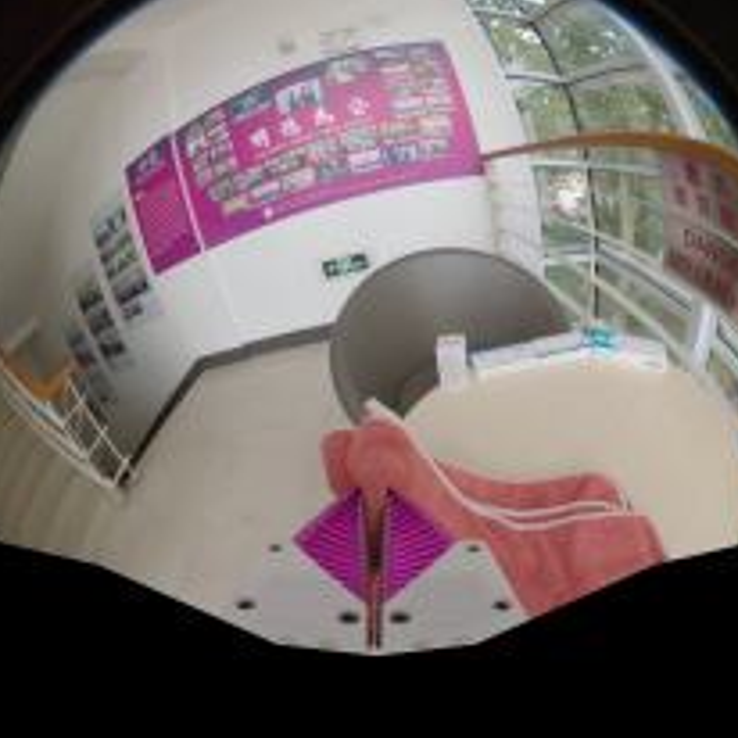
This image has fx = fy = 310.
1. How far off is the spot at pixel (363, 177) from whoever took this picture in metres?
1.89 m
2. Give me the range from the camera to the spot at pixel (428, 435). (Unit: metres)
0.40 m
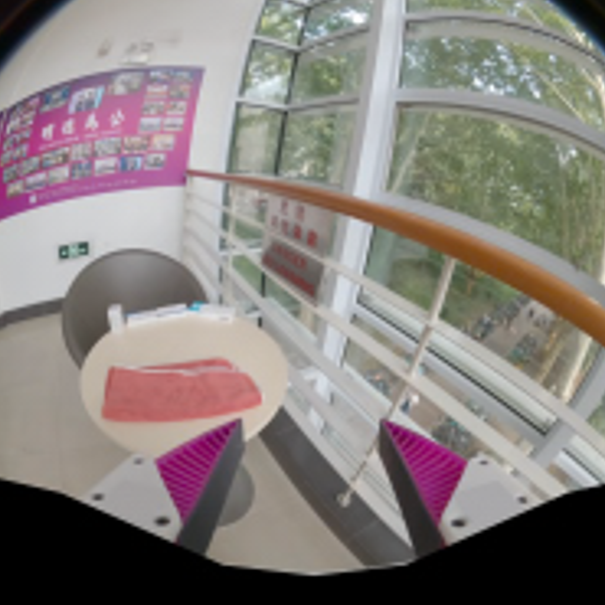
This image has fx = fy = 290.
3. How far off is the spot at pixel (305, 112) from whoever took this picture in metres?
2.34 m
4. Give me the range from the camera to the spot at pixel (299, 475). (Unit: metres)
1.11 m
